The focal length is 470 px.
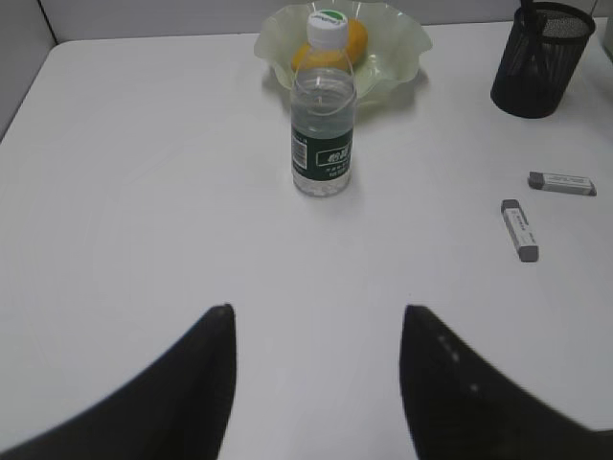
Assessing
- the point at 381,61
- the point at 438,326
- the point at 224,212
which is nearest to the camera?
the point at 438,326

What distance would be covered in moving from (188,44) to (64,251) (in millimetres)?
366

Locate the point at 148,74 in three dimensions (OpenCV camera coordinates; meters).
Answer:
(-0.206, -0.181, 0.620)

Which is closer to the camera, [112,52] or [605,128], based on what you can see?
[605,128]

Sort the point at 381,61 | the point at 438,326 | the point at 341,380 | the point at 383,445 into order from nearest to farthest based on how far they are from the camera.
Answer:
the point at 438,326, the point at 383,445, the point at 341,380, the point at 381,61

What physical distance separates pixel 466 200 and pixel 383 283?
134 millimetres

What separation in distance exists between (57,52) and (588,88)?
700mm

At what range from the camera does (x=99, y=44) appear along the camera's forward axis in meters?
0.67

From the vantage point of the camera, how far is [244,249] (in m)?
0.43

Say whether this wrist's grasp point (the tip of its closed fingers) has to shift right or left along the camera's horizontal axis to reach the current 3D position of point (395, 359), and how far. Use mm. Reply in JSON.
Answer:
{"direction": "right", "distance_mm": 65}

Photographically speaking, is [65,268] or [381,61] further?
[381,61]

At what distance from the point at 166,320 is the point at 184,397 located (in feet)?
1.07

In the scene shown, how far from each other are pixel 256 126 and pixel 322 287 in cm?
23.1

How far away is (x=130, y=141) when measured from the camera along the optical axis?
0.53m

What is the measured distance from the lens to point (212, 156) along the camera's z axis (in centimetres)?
51.6

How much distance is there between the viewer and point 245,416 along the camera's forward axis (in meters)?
0.34

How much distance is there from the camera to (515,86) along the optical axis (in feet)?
1.76

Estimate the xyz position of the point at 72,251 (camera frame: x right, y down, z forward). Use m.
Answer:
(-0.213, 0.035, 0.432)

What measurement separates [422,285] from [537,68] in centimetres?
28.2

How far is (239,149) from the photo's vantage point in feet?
1.72

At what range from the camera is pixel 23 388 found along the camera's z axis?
348 millimetres

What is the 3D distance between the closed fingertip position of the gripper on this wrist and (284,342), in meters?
0.26

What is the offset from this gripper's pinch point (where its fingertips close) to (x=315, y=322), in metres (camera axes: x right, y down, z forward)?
(0.004, 0.054, 0.264)

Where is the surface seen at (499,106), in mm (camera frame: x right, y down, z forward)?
(231, -127, 569)

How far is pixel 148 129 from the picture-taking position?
1.794 feet

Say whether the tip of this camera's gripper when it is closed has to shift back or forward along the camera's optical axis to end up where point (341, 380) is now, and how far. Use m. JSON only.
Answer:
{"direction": "forward", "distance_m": 0.232}
